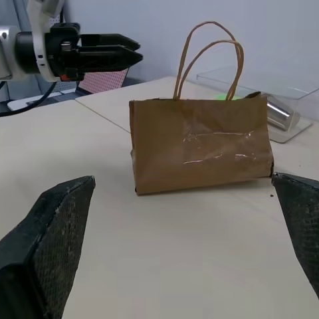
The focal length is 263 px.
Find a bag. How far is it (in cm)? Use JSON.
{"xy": [200, 147], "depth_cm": 38.1}
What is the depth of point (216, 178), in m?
0.385
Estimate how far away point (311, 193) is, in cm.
7.7
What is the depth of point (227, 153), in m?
0.383
